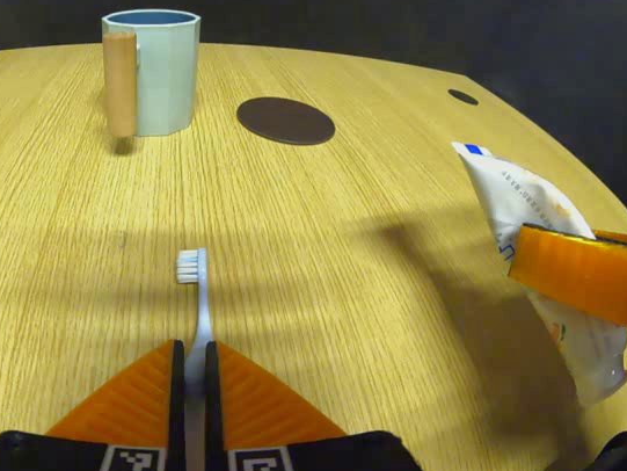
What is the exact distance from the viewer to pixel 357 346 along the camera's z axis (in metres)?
0.195

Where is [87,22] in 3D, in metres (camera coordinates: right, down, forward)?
(-0.306, -0.356, 0.380)

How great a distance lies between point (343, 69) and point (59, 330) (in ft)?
1.704

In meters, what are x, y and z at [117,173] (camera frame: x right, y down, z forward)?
(-0.140, -0.050, 0.236)

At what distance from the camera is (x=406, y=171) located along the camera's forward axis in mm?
332

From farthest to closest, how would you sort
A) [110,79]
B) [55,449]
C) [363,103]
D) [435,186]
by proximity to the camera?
[363,103], [435,186], [110,79], [55,449]

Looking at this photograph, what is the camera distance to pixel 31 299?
150mm

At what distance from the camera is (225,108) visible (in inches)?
13.38

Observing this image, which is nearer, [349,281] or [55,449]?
[55,449]

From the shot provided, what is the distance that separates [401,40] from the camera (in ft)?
1.851

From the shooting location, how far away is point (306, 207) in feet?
0.864

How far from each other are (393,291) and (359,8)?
1.683 ft

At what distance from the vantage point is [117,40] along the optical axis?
7.29 inches

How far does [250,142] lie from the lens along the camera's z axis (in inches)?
12.01

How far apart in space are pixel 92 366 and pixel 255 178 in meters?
0.187

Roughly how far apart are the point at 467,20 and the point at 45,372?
794mm

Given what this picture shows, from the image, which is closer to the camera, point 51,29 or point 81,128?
point 81,128
